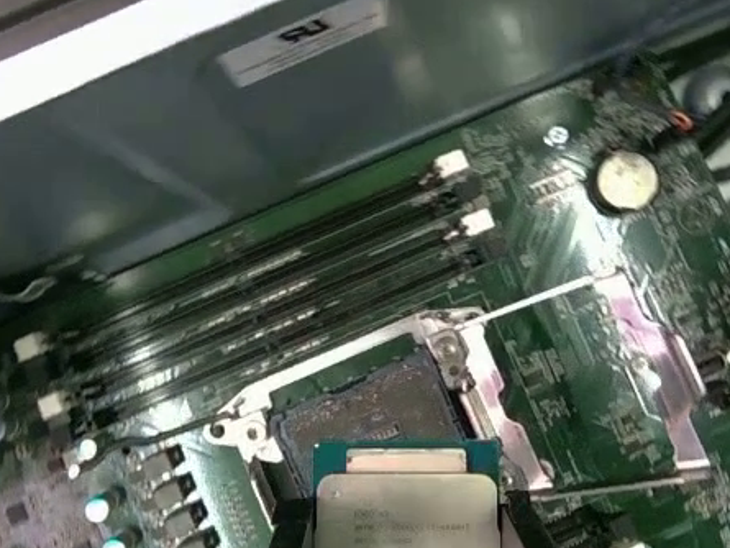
Guess how far the thin locking lever seen at x=563, y=291 is from the lens. Use centimetres. Round it. Digits only.
22

Guess how far point x=632, y=173 is from the lens. Use centimetres. Round it. Digits only.
22

Guess how far point x=351, y=456 is from the lens. Use centimetres. Round it. Digits only.
15

Guess how far point x=87, y=396 is from the lens. Use centimetres. Round it. Digits only.
21

Guess how far point x=409, y=484 is from the lens. Use centimetres. Round it. Digits only.
15

Guess how far point x=143, y=109 is from the lens. Use centimetres. Round it. Digits only.
12

Estimate the camera's range to point x=22, y=27. Use centimetres. Round it. Digits only.
8

From this vantage point, how far off is point x=99, y=304? Use centimetres. Round it. Digits only.
22

